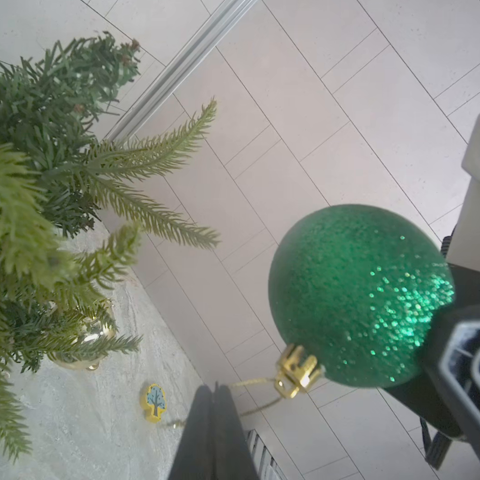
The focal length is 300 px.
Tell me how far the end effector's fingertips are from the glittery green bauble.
0.055 m
